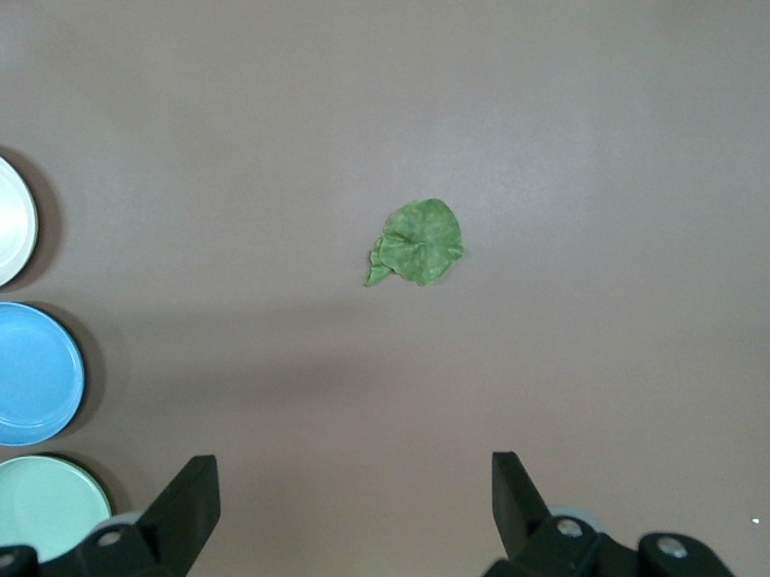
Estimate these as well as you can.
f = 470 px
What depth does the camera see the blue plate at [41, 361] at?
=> Approx. 0.629 metres.
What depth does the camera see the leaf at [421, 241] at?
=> Approx. 0.606 metres.
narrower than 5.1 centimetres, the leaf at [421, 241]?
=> No.
